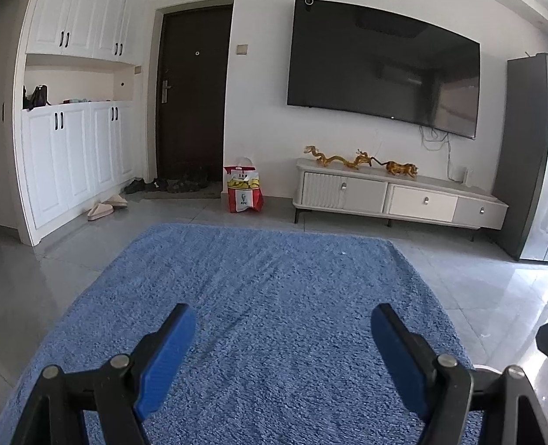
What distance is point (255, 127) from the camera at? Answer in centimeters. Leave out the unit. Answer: 196.0
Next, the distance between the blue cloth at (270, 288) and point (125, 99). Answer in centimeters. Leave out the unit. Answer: 282.8
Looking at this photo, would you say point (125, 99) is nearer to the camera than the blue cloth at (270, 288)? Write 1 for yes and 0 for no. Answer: 0
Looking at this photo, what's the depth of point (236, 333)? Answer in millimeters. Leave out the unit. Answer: 325
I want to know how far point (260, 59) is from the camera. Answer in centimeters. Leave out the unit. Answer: 175.5
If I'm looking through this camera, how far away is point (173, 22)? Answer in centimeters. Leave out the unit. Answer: 215.3
